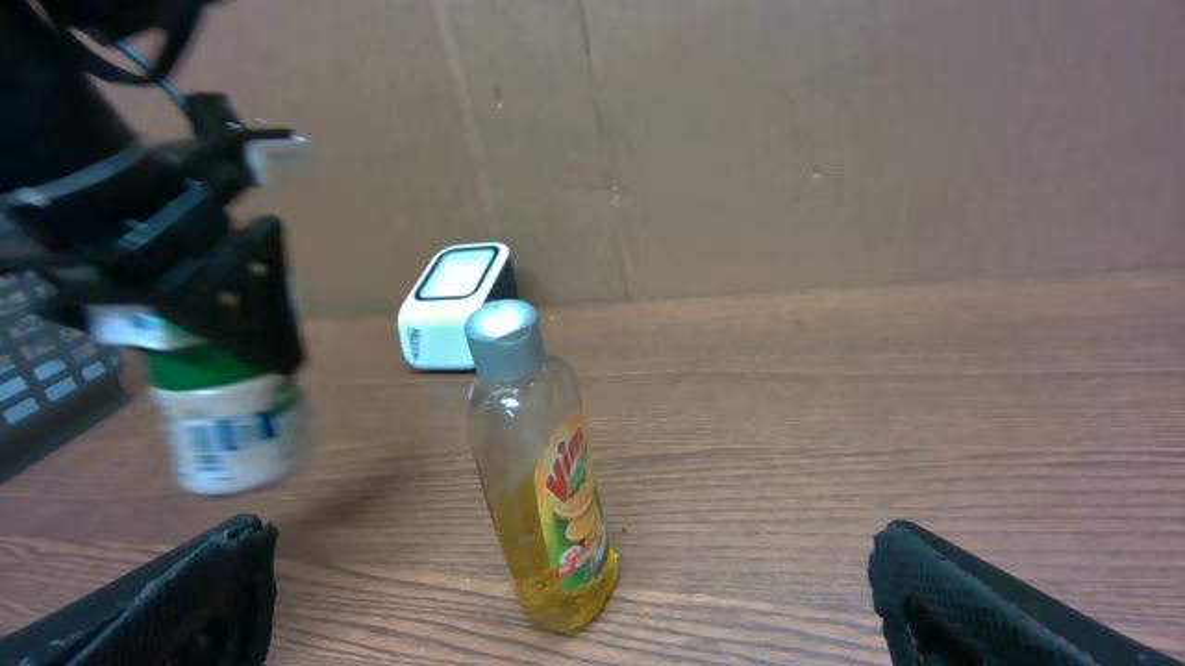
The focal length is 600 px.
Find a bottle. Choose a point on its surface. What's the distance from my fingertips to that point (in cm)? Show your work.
Where the fingertips would meet: at (586, 550), depth: about 9.5 cm
Bottle: at (528, 441), depth: about 25.5 cm
Ahead = object depth - fingertip depth = 25.5 - 9.5 = 16.0 cm
Right of the fingertips: about -2.5 cm
Down from the fingertips: about 1.2 cm
Distance = sqrt(ahead^2 + right^2 + down^2) = sqrt(16.0^2 + (-2.5)^2 + 1.2^2) = 16.2 cm
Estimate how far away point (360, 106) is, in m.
0.638
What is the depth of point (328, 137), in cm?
66.5
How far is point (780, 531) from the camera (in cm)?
32.7
